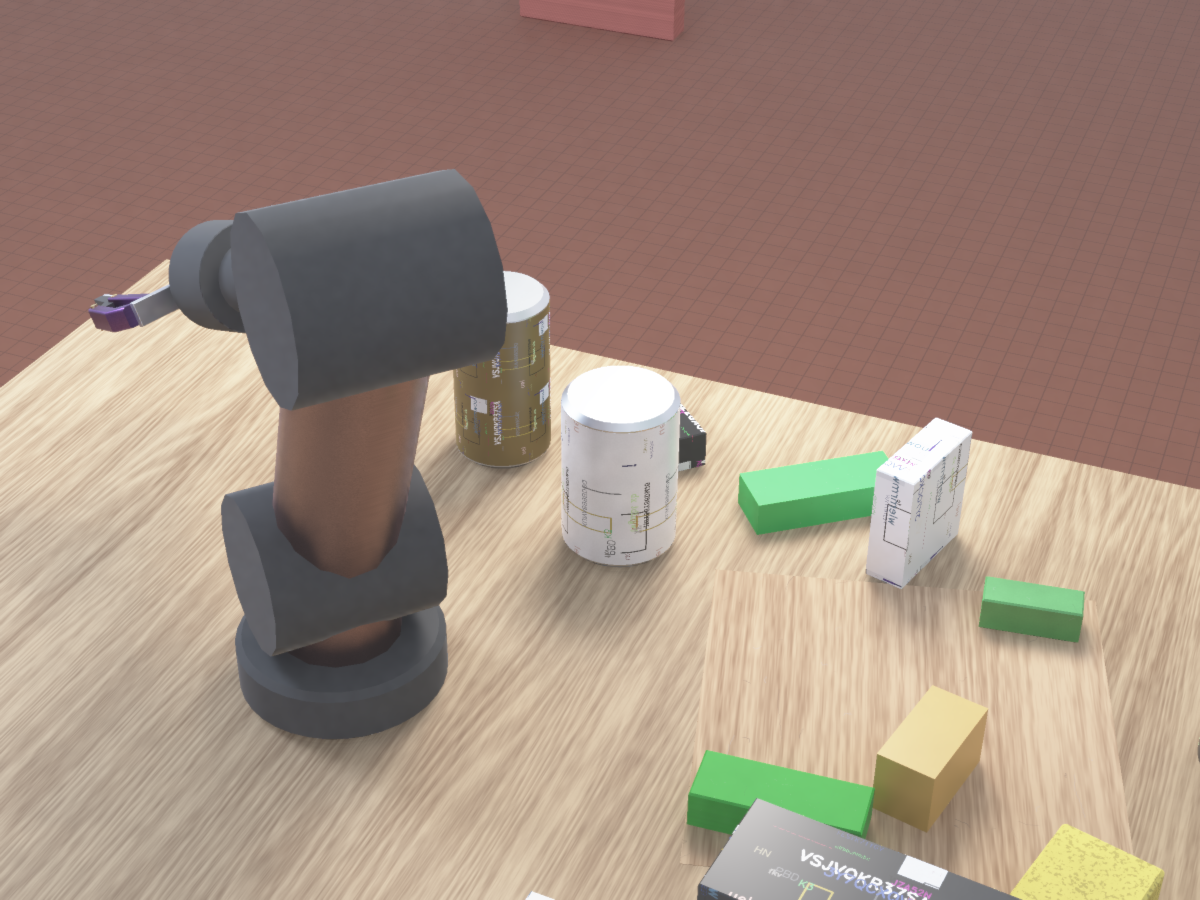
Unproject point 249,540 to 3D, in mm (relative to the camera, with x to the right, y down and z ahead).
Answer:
(-189, 49, 1004)

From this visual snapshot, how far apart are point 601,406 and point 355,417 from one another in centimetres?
27.8

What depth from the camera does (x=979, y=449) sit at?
1302mm

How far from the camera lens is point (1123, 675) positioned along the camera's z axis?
1.10m

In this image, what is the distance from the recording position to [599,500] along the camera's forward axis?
1156 mm

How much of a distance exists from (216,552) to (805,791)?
1.405 feet

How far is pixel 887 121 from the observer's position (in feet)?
10.69

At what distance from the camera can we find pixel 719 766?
3.294ft

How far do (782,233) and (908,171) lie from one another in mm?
319

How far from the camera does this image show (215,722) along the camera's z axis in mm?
1065

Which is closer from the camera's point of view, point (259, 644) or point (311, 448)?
point (311, 448)

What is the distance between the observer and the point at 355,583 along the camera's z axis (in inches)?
39.83

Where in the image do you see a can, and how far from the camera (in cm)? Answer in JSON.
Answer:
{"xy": [509, 386], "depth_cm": 123.7}

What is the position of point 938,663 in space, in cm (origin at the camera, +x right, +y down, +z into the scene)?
(20.2, 12.7, 111.2)

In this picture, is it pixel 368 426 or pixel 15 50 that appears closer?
pixel 368 426

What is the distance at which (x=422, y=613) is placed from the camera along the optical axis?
109.3 centimetres

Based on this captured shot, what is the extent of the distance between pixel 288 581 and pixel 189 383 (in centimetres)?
41.4

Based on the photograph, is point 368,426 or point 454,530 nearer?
point 368,426
